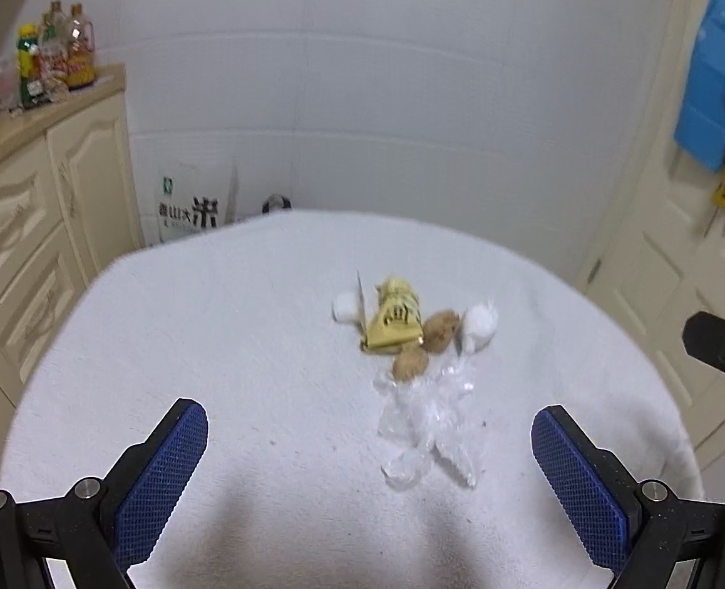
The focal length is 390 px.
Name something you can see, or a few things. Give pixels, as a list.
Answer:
- clear plastic glove (429, 420)
- rice bag (188, 213)
- white towel (254, 332)
- yellow wrapper (395, 323)
- white crumpled tissue (479, 323)

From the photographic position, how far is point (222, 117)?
0.955 m

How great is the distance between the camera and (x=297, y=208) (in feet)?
3.560

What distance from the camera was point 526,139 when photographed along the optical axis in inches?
36.97

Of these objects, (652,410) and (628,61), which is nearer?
(652,410)

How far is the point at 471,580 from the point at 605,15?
4.088 feet

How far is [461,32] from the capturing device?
81.0 cm

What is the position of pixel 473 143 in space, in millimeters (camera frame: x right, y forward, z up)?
(292, 957, 400)

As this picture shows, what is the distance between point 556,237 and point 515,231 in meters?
0.140

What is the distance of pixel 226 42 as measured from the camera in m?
0.840

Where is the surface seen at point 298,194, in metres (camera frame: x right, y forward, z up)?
(-0.178, 1.063, 0.279)

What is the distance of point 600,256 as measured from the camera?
1.094 metres

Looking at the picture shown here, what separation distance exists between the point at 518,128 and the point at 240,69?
2.482 feet

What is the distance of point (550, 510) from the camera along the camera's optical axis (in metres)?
0.279

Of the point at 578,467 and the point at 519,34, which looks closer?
the point at 578,467

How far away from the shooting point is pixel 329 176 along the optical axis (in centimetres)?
103.2

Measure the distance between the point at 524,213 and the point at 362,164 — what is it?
48.0 centimetres
